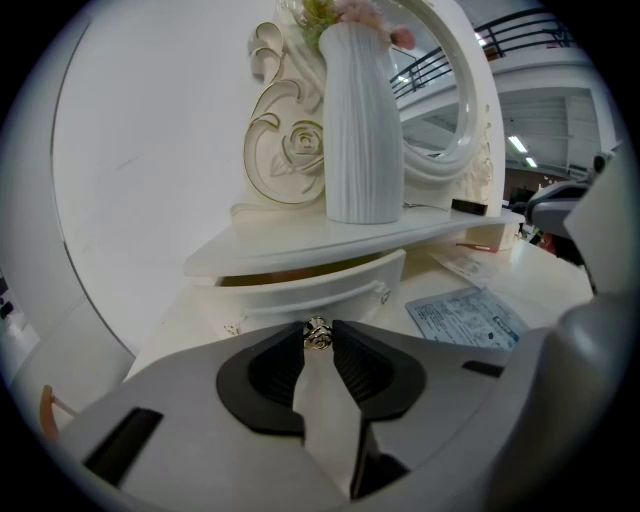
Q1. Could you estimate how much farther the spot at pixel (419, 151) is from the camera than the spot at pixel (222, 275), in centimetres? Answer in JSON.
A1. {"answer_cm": 10.9}

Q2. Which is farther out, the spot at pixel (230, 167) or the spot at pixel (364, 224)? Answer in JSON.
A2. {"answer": "spot at pixel (230, 167)"}

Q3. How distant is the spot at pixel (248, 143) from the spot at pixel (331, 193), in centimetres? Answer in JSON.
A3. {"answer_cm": 13.3}

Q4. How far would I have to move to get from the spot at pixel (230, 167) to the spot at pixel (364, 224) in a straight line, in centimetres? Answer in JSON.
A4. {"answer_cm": 18.9}

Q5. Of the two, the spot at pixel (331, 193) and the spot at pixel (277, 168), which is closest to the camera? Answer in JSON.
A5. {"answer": "spot at pixel (331, 193)"}

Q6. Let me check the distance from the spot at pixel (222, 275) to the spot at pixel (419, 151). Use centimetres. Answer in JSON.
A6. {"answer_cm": 32.8}

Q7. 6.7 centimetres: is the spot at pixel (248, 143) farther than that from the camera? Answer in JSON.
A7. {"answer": true}

